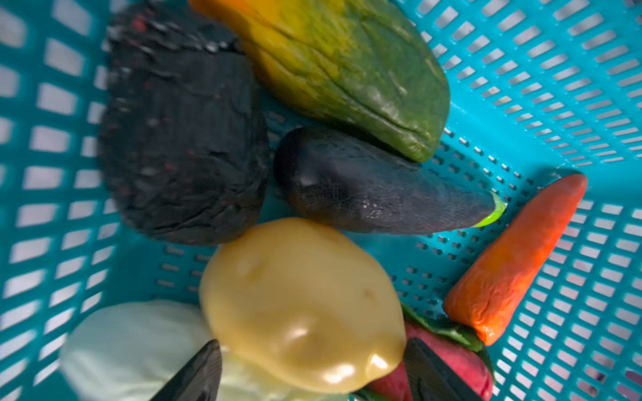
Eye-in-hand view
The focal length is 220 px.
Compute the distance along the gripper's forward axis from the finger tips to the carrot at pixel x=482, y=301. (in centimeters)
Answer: 4.8 cm
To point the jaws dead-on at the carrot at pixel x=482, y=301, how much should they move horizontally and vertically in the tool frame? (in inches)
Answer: right 4.5 in / down 1.0 in
